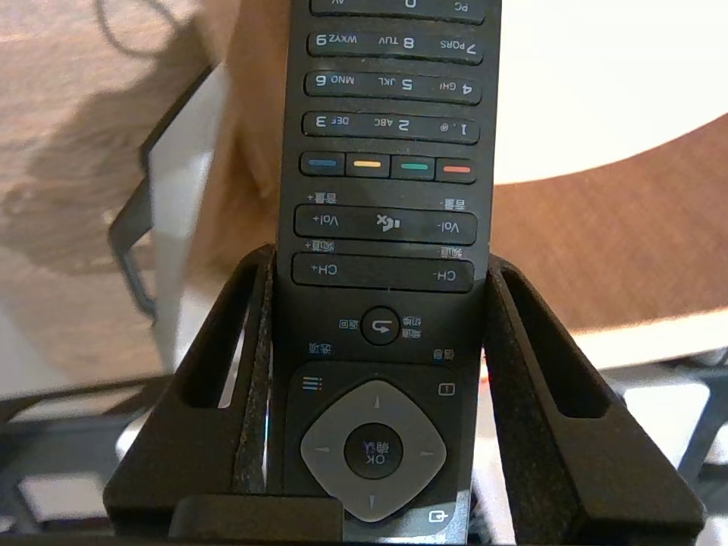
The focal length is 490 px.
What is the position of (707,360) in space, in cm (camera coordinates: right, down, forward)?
(21.9, 5.6, 32.6)

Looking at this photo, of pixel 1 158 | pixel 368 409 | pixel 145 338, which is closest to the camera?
pixel 368 409

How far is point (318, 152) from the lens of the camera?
0.328 feet

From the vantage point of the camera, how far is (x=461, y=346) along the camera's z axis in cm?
10.0

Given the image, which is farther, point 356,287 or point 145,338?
point 145,338

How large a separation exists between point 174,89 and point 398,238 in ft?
2.241

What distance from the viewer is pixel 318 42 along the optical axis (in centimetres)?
10.1

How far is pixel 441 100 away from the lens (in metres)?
0.102

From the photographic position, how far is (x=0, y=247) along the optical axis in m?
0.813

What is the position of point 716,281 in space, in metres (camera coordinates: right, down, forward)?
(0.133, 0.003, 0.194)

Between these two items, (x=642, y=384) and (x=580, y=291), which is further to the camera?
(x=642, y=384)

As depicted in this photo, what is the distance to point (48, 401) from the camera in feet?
0.985

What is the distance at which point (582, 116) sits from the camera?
9.46 inches

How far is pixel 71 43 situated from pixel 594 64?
65.8 centimetres

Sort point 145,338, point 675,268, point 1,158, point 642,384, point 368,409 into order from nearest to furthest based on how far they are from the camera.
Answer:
1. point 368,409
2. point 675,268
3. point 642,384
4. point 1,158
5. point 145,338

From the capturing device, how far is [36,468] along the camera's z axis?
0.293 metres

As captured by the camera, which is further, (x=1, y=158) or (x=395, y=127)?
(x=1, y=158)

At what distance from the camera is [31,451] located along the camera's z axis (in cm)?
28.6

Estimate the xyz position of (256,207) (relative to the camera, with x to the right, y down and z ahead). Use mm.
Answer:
(-38, -23, 173)

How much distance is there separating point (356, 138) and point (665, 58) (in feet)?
0.646

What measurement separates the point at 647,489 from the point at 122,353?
1.088 metres

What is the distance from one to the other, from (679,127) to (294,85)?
8.75 inches

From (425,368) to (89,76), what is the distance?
28.80 inches
